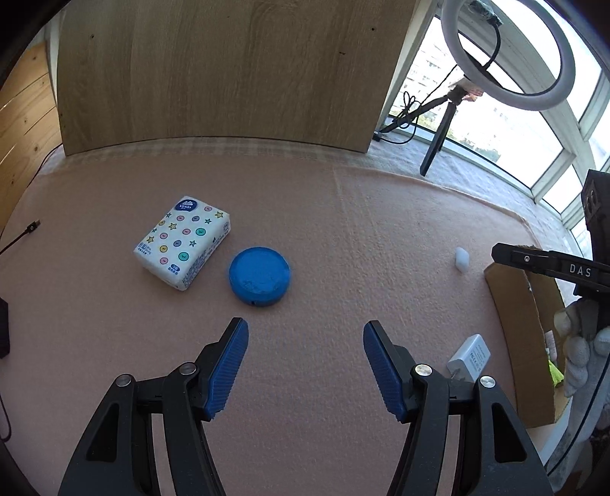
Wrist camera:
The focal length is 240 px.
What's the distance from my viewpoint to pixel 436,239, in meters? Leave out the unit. 0.279
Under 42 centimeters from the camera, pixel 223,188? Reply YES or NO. YES
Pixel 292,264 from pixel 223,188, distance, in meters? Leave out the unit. 0.120
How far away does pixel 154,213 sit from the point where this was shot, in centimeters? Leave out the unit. 20.5
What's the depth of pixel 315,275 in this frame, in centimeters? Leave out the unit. 21.0
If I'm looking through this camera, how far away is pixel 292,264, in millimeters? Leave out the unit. 211
